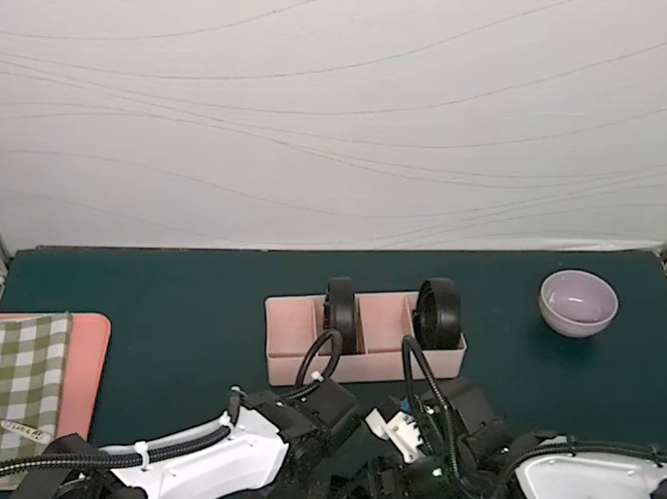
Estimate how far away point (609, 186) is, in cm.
117.7
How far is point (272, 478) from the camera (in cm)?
65.0
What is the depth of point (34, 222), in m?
1.207
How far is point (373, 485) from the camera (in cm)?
81.0
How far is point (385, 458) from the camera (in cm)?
81.7
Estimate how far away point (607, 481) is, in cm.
58.2
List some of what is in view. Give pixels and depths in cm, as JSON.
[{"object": "black leather belt", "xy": [338, 314], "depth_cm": 98.5}, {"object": "purple small bowl", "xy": [573, 303], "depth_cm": 113.8}]
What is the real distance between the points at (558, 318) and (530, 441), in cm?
41.2
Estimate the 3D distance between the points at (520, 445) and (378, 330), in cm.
43.4
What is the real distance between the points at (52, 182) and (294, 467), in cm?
71.6
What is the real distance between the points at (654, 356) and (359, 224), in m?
0.520
